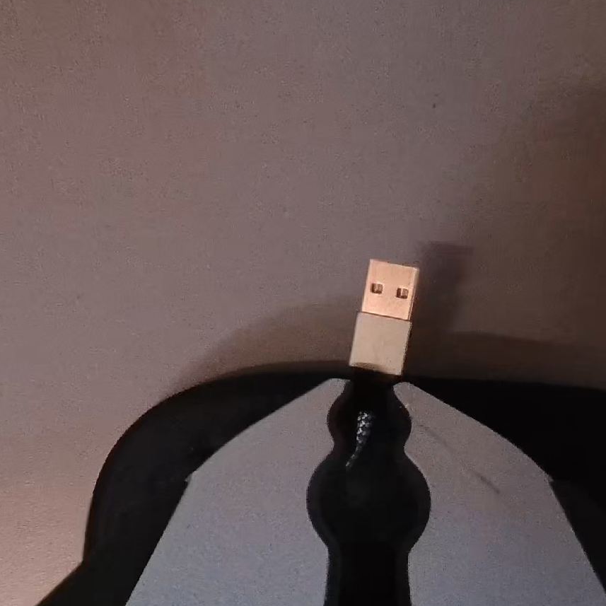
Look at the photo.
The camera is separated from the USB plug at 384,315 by 13.7 centimeters.
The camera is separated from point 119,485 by 14.5 centimeters.
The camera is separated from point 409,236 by 17.3 centimeters.
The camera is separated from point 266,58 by 18.8 centimeters.
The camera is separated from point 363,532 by 13.6 centimeters.
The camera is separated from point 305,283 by 17.2 centimeters.
